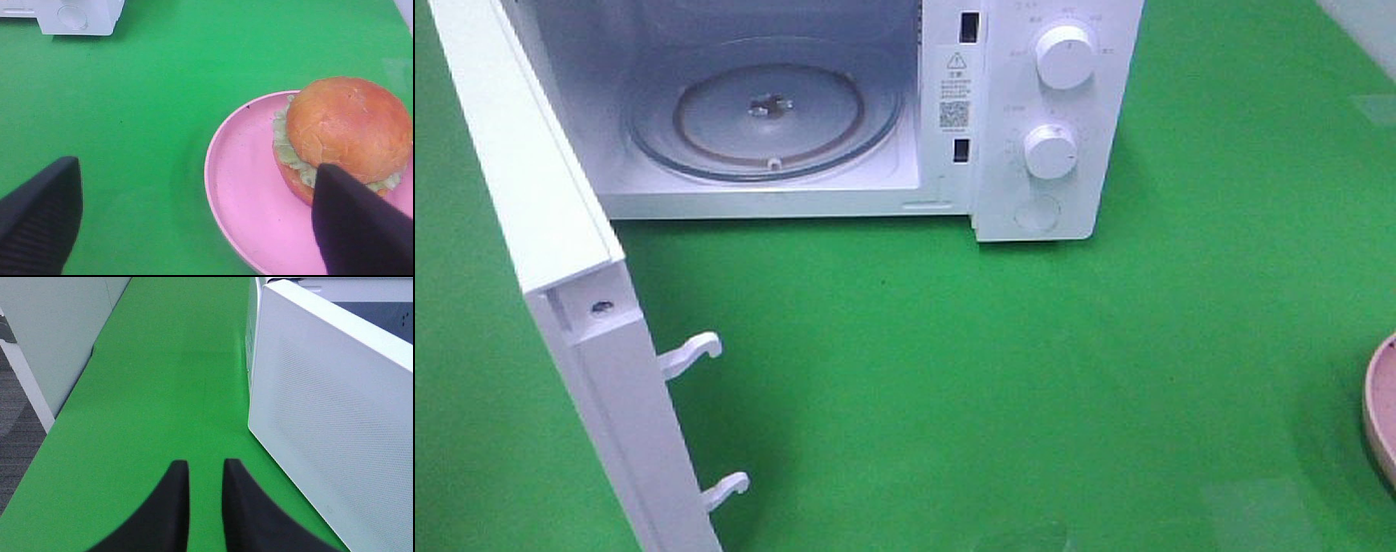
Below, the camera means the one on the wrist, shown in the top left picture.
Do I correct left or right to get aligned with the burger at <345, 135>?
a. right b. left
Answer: a. right
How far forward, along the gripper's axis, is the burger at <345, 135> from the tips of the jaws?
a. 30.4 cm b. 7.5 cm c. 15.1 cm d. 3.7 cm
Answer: c. 15.1 cm
